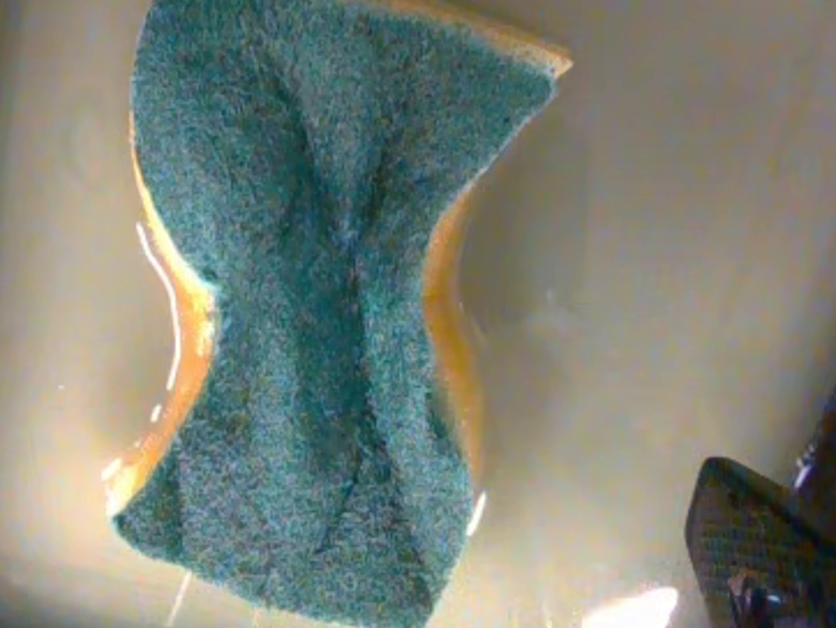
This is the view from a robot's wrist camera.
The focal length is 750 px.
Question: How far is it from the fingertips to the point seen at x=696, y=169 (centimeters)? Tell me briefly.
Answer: Distance is 10.1 cm.

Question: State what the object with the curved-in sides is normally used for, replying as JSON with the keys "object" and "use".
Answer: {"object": "scouring sponge", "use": "scrubbing and washing dishes"}

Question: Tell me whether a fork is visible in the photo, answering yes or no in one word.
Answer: No

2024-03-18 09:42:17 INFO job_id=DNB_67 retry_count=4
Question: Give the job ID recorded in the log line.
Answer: The job ID is DNB_67

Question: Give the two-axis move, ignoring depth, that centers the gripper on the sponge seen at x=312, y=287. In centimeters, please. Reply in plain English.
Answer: Needs 0.2 cm to the left and 0.8 cm up to point at the sponge seen at x=312, y=287.

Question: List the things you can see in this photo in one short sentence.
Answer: A scouring sponge lies on a shiny pale surface, with part of a dark gripper at the lower right.

